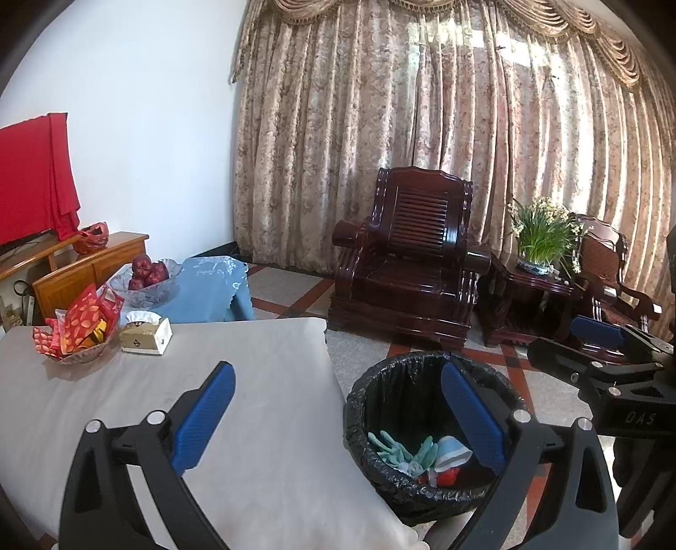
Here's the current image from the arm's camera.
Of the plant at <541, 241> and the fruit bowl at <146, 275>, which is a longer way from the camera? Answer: Probably the plant.
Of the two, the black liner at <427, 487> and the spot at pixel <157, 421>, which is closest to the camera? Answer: That would be the spot at pixel <157, 421>.
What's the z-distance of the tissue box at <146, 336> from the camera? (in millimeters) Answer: Roughly 453 millimeters.
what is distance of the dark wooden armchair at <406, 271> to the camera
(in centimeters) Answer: 151.3 centimeters, roughly.
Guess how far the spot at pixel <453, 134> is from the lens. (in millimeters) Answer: Around 1538 millimeters.
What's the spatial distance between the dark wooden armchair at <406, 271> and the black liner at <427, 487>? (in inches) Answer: roughly 53.1 inches
